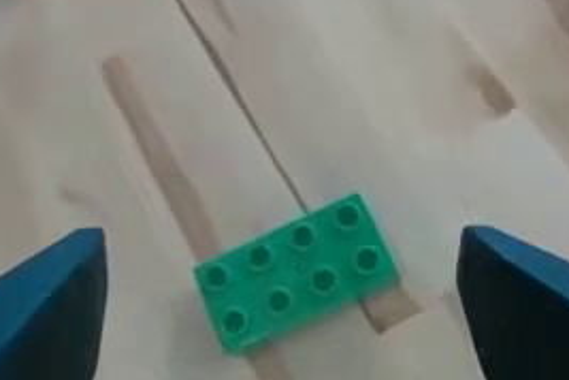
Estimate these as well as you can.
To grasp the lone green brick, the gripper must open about 3.3cm.
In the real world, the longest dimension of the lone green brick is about 6.4cm.
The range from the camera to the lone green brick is 23.0cm.
